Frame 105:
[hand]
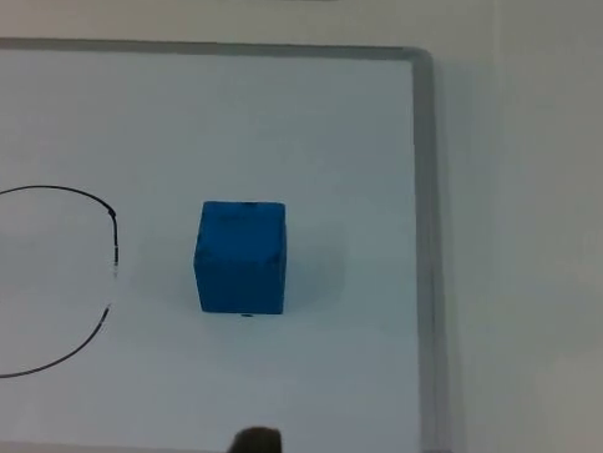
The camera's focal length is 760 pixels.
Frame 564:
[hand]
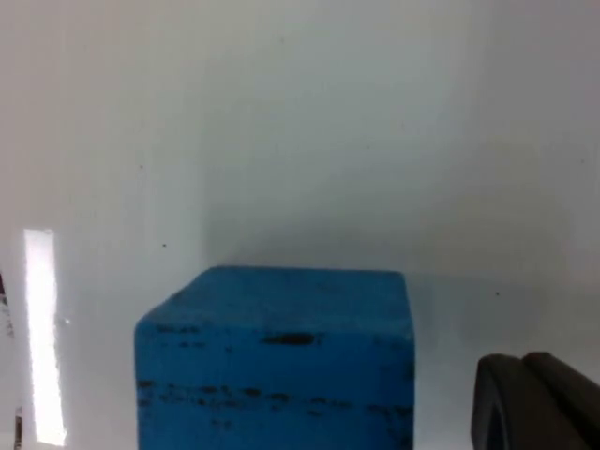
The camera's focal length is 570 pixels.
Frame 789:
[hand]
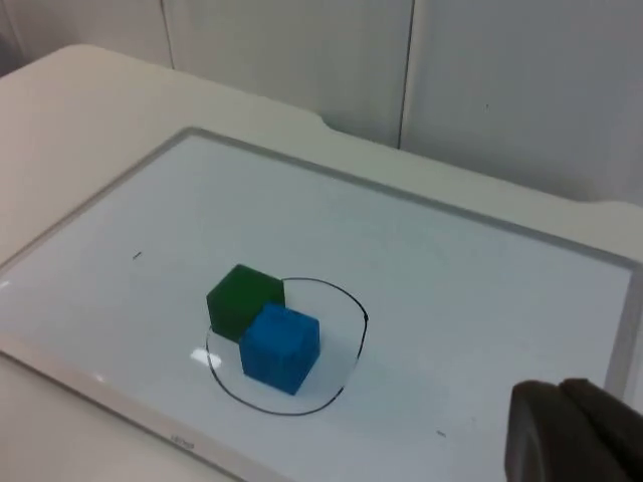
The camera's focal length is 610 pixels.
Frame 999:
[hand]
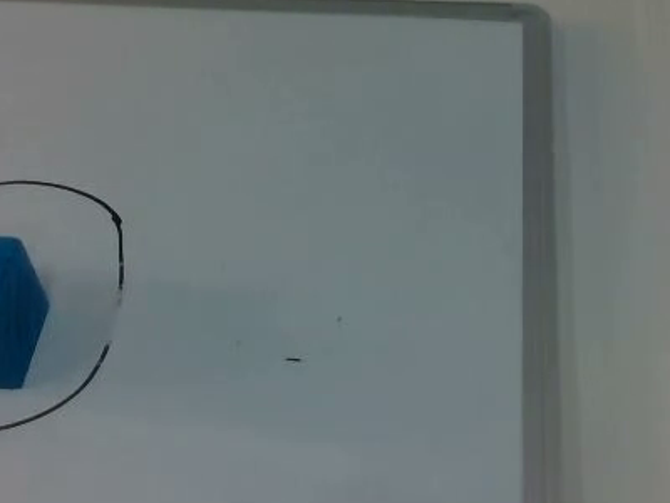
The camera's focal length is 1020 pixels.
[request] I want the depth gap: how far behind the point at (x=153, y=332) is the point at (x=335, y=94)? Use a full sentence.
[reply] The difference in camera distance, the point at (x=335, y=94) minus the point at (x=153, y=332), is 11.2 cm.
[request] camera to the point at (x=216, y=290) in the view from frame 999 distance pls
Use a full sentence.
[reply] The point at (x=216, y=290) in the view from frame 999 sits 49.8 cm from the camera.
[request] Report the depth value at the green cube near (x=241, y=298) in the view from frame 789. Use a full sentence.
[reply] The green cube near (x=241, y=298) in the view from frame 789 lies at roughly 52.8 cm from the camera.
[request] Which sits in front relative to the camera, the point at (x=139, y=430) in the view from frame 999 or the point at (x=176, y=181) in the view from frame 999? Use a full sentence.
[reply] Between the point at (x=139, y=430) in the view from frame 999 and the point at (x=176, y=181) in the view from frame 999, the one more in the foreground is the point at (x=139, y=430) in the view from frame 999.
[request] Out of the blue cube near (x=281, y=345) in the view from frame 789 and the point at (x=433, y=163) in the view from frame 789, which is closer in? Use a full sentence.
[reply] Between the point at (x=433, y=163) in the view from frame 789 and the blue cube near (x=281, y=345) in the view from frame 789, the nearer to the camera turns out to be the blue cube near (x=281, y=345) in the view from frame 789.
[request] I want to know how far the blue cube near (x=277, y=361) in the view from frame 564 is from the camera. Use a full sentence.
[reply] From where the picture was taken, the blue cube near (x=277, y=361) in the view from frame 564 is about 10.3 cm away.
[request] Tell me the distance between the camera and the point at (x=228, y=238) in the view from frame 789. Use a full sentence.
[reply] Seen from the camera, the point at (x=228, y=238) in the view from frame 789 lies at a depth of 66.7 cm.
